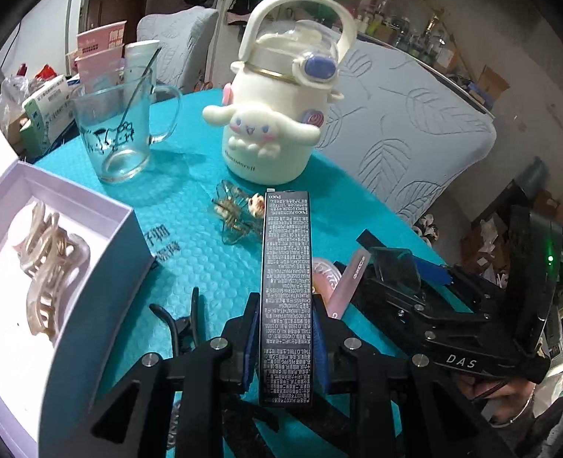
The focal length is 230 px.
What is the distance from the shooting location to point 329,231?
0.23 meters

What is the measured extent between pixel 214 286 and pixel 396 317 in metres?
0.14

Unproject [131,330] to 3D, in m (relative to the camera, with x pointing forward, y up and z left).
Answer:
(0.124, -0.070, 0.107)

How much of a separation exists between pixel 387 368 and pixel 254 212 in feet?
0.47

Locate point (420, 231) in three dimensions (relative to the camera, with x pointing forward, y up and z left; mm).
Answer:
(1348, -3, -943)

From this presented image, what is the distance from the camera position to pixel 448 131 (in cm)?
26.8

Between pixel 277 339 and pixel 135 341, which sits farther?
pixel 135 341

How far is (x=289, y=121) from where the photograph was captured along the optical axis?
158 mm

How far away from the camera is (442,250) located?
1373 millimetres

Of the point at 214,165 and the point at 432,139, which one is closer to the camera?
the point at 214,165

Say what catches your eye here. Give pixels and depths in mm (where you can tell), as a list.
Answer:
- teal bubble-wrap table cover (195,226): 190 mm
- open white box (98,226): 147 mm
- cream cartoon bottle (272,112): 158 mm
- clear star-shaped clip (231,216)
- glass mug (124,126)
- long black carton (286,297): 105 mm

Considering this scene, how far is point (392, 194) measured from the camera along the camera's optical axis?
1.160 feet

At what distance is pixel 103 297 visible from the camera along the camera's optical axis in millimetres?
101

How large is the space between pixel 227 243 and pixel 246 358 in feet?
0.41

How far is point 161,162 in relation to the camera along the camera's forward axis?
0.23m

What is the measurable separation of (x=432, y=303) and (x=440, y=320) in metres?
0.11

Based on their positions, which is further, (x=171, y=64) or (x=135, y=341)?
(x=171, y=64)

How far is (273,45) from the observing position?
0.434 ft
